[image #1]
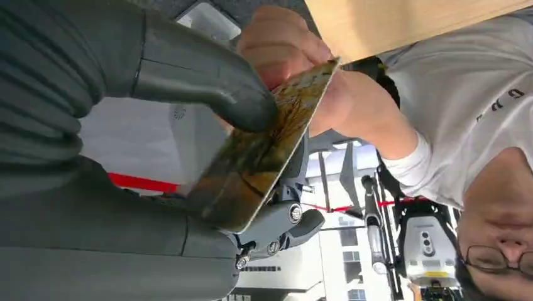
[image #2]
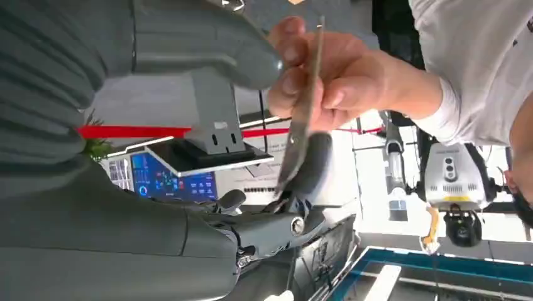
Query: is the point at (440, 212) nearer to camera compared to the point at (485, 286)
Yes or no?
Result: Yes.
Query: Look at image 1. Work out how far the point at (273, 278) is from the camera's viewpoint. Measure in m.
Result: About 5.28 m.
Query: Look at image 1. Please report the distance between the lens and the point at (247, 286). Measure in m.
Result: That's 5.41 m.
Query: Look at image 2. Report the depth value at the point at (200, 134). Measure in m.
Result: 1.18 m or so.
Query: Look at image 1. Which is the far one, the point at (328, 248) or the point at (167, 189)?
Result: The point at (328, 248), by depth.
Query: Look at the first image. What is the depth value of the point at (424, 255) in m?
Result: 1.56 m from the camera.
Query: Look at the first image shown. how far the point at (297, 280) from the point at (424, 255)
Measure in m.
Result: Straight line: 4.02 m.
